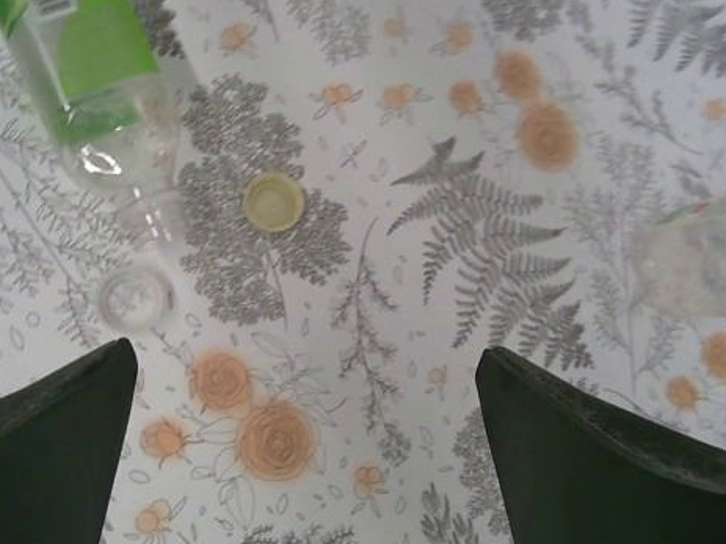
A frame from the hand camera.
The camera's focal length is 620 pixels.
The yellow-green cap located at x=273, y=201 and pixel x=32, y=16 sit about 0.137 m from each other.
The distance between the lens and pixel x=72, y=76 is 0.243 m.
Of pixel x=507, y=337 and pixel x=198, y=536, nearest the camera position is pixel x=198, y=536.
The direct distance between pixel x=72, y=76 and pixel x=596, y=68 works out to 0.310 m.
The z-distance from the camera to the yellow-green cap located at x=273, y=201 is 0.322 m.
